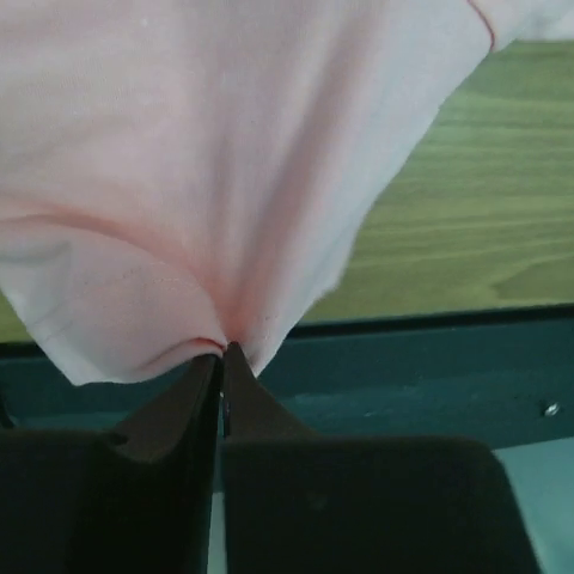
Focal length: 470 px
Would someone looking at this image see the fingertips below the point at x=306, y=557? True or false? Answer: False
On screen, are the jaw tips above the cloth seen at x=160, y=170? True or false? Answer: False
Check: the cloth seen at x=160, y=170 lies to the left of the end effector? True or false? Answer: True
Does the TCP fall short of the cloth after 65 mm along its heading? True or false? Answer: False
